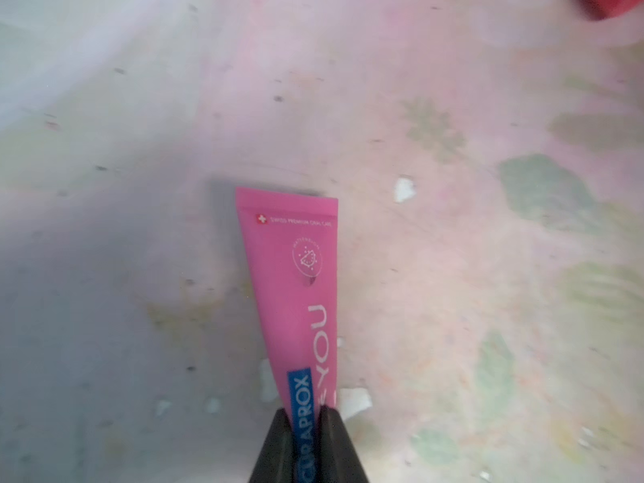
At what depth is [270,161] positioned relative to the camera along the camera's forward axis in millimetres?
130

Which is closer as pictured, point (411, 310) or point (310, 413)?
point (310, 413)

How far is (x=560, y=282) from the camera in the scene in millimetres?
127

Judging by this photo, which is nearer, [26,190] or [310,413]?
[310,413]

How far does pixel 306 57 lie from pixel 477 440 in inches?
7.23

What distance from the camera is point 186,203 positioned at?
125 mm

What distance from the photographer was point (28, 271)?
11.8 centimetres

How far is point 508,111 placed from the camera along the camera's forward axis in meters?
0.14

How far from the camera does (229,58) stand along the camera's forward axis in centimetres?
13.6

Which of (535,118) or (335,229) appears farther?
(535,118)

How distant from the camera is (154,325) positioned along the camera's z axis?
118 mm

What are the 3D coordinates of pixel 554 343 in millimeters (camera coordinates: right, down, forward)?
(102, 43, 124)

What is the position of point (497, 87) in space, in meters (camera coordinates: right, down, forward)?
(0.084, -0.069, 0.138)

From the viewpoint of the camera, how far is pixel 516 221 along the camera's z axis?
0.428ft

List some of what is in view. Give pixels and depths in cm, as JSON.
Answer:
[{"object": "floral mat", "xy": [471, 292], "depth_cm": 12.6}, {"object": "pink toothpaste tube", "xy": [291, 284], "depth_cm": 9.7}]

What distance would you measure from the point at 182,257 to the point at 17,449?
0.11 meters

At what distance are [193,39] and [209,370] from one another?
5.94 inches

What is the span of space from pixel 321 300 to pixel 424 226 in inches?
2.46
